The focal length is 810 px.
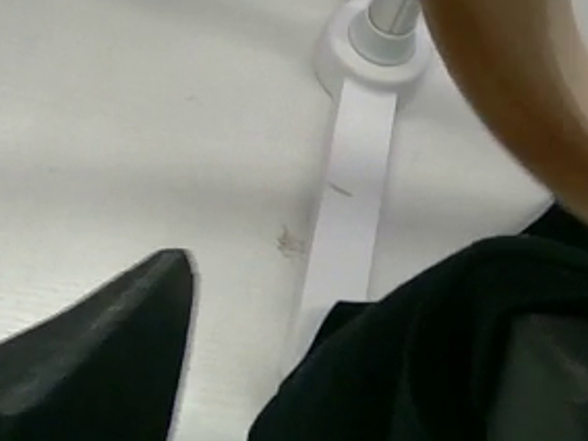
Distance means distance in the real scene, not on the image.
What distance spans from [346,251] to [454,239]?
6.7cm

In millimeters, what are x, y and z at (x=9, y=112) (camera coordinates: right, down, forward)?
(-130, -50, 378)

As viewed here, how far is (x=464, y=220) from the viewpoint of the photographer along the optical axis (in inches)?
16.03

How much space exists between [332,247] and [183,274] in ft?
0.752

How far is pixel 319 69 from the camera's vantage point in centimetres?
42.0

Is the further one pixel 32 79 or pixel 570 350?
pixel 32 79

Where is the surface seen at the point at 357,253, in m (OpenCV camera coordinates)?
(0.029, 0.015, 0.367)

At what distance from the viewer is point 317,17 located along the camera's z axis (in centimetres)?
44.0

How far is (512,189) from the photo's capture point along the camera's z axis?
42.2cm

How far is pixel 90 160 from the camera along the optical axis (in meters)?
0.377

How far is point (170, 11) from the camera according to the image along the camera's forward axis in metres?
0.420

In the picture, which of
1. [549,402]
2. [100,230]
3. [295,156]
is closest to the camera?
[549,402]

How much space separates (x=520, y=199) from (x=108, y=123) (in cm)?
21.2

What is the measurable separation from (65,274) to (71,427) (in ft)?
0.872

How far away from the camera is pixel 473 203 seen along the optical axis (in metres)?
0.412

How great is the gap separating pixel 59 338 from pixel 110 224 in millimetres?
268

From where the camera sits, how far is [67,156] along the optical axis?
1.231ft

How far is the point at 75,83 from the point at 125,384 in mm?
301

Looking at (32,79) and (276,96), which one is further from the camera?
(276,96)

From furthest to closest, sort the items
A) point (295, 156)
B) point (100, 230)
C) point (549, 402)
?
point (295, 156) → point (100, 230) → point (549, 402)

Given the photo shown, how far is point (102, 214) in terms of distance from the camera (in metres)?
0.368

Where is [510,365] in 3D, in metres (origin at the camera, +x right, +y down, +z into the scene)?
(0.031, 0.020, 0.114)

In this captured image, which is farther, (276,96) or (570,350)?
(276,96)
